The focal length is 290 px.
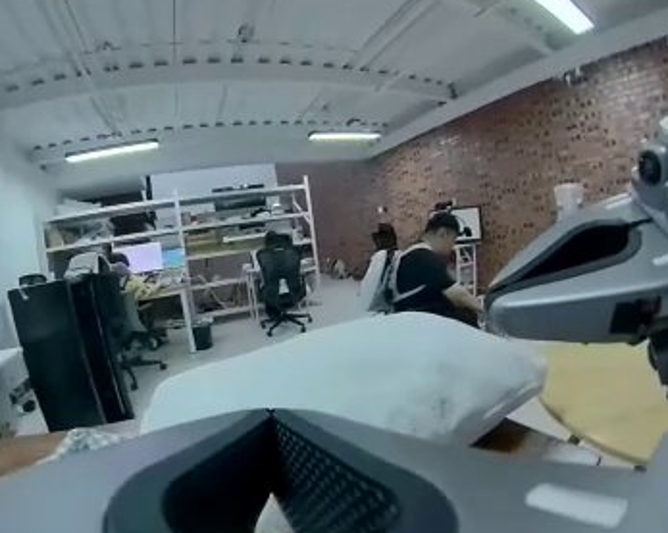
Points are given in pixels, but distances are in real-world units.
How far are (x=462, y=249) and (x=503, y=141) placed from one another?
1518 millimetres

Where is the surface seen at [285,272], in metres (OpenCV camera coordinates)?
(-0.522, 0.062, 3.171)

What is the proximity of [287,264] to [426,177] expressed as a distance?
10.072 ft

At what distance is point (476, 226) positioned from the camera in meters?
4.036

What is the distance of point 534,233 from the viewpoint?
130.47 inches

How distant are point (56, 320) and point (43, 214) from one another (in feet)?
9.461

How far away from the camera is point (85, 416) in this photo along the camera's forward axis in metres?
1.135

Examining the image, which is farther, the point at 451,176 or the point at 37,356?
the point at 451,176

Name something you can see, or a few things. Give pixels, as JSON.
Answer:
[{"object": "pillow", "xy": [359, 376]}]

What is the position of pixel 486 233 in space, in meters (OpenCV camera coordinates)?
(2.114, -0.445, 3.967)

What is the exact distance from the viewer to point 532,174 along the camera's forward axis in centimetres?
323.5

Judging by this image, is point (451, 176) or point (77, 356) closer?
point (77, 356)

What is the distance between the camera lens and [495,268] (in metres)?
3.849

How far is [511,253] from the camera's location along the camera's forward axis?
11.912 feet

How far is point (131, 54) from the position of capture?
2298 mm

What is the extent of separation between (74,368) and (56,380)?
0.137 m

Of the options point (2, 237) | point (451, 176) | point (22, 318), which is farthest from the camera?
point (451, 176)

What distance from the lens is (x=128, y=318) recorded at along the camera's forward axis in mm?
1950
